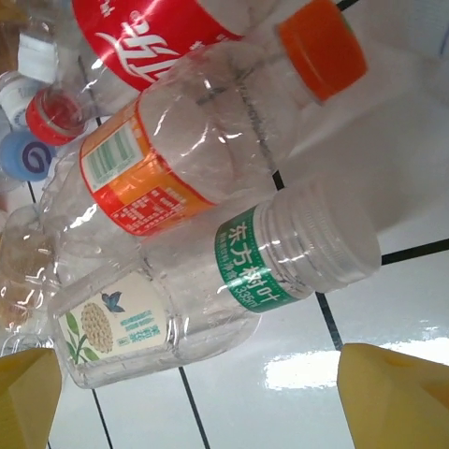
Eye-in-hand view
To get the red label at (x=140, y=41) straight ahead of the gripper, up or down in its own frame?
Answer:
The gripper should go up.
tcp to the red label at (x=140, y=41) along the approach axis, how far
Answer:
About 8.9 cm.
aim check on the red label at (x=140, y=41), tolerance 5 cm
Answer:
No.
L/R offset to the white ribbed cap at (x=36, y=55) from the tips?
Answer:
8.6 cm left or so.
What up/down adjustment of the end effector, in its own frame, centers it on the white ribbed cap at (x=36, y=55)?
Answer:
That's 6.8 cm up, gripper frame.
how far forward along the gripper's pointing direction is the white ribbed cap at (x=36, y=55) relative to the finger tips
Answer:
About 15.2 cm along the axis.
